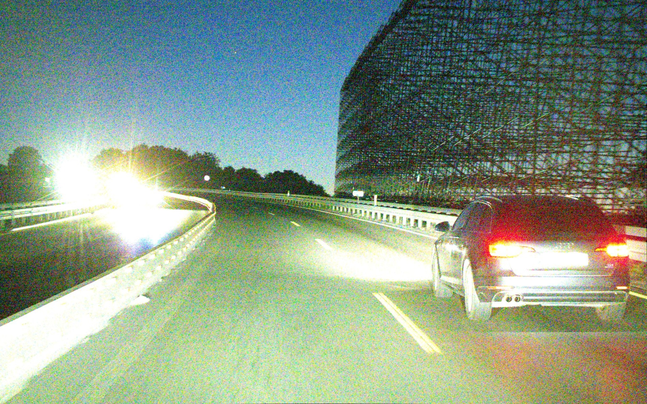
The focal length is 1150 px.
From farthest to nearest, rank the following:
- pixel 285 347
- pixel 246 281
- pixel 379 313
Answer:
pixel 246 281, pixel 379 313, pixel 285 347

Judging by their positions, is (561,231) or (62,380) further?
(561,231)

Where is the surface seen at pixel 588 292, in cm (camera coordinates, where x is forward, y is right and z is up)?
(1136, 263, -92)

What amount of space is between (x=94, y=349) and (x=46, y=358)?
1.29m

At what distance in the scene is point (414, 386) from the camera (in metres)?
8.87

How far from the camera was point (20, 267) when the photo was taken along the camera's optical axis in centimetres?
2162

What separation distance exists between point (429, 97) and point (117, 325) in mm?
64831

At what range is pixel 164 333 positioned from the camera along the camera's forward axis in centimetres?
1199

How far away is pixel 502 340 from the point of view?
1165cm

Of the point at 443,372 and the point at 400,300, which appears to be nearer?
the point at 443,372

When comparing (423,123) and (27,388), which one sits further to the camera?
(423,123)

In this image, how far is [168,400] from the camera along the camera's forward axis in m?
8.30

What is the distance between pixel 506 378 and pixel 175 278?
34.3ft

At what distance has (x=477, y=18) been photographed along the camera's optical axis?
58.3 meters

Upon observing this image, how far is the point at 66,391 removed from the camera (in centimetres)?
870

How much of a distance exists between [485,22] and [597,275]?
51.1m

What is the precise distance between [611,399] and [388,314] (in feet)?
18.5

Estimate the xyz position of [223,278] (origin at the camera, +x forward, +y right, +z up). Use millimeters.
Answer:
(19276, -1639, -1336)

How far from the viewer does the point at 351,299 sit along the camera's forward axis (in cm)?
1571

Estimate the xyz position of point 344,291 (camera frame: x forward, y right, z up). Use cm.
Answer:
(1700, 35, -137)

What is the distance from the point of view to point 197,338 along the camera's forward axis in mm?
11710

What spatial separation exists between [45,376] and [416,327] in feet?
15.6

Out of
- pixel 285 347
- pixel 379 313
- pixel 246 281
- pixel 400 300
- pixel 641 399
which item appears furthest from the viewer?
pixel 246 281
